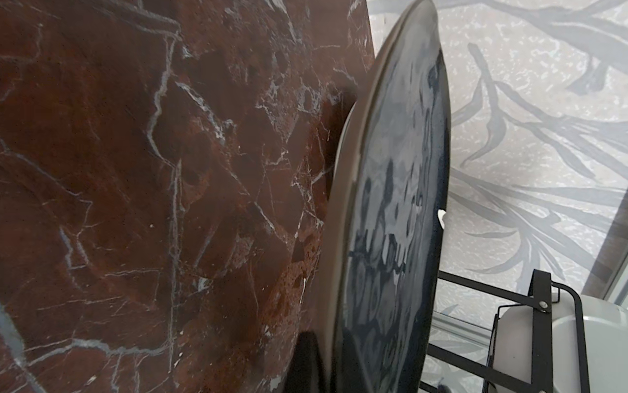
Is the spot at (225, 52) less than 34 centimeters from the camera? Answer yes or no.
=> Yes
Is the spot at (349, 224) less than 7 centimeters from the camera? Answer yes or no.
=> No
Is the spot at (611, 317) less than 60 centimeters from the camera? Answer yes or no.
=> Yes
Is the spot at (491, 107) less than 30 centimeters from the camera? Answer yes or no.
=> No
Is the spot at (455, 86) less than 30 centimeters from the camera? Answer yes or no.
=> No
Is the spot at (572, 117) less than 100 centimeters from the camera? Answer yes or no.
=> Yes
